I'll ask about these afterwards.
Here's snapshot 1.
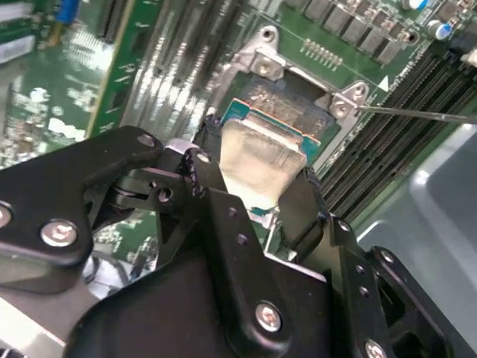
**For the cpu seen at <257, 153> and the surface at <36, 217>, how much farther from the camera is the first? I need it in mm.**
85

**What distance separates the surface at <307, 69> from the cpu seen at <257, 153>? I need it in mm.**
54

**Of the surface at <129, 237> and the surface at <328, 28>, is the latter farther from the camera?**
no

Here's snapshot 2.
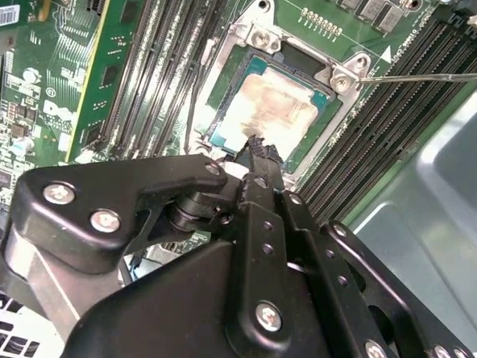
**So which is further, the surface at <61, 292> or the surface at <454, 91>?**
surface at <454, 91>

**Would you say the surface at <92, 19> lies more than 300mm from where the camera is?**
no

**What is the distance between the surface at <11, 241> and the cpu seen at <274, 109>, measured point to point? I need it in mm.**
130

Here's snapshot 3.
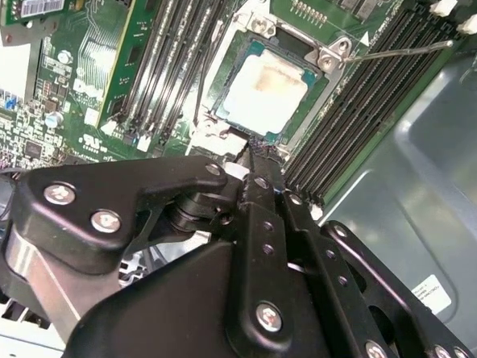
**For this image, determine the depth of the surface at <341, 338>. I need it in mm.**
68

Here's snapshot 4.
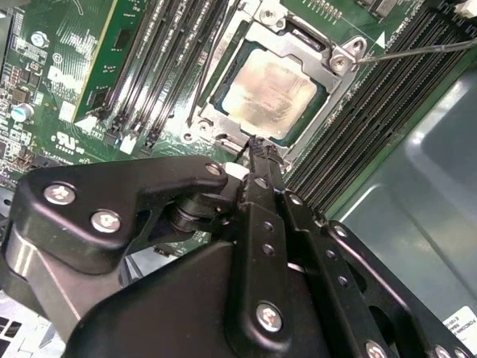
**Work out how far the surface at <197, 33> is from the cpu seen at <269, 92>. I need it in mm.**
49

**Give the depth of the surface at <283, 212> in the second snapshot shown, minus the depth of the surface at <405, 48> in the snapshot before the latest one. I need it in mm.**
-66

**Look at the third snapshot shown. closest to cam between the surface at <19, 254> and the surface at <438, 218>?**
surface at <19, 254>

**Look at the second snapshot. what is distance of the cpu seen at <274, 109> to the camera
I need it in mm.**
167

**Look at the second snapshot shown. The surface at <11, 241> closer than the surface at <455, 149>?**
yes

